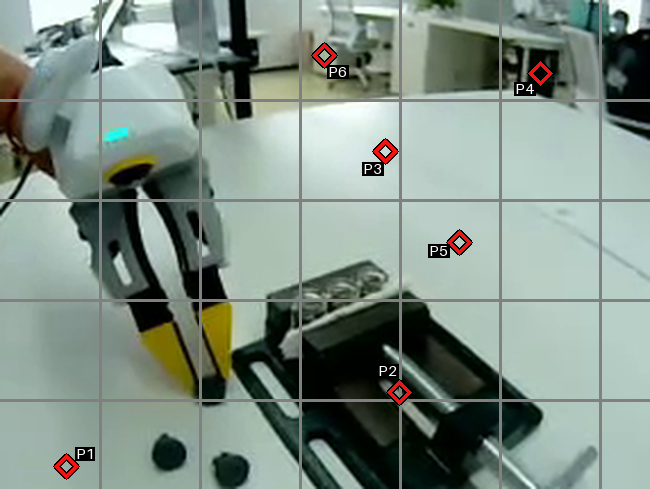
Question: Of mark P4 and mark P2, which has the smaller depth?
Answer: Mark P2

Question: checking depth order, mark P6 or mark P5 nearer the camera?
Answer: Mark P5

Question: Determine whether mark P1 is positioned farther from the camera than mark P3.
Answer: Nope

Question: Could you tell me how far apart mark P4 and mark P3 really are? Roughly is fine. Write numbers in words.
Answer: Three thousand two hundred ninety-nine millimetres

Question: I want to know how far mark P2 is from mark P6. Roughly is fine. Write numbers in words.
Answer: Four thousand four hundred seventy-six millimetres

